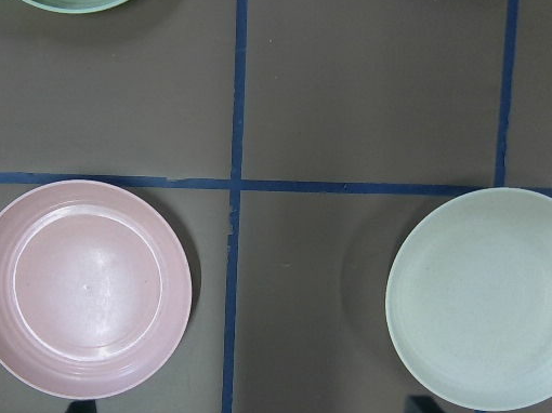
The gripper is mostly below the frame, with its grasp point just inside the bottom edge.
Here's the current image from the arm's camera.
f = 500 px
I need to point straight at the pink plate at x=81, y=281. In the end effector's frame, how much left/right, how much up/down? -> 13.7 cm to the left; 2.9 cm down
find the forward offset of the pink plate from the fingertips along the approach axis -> About 31.9 cm
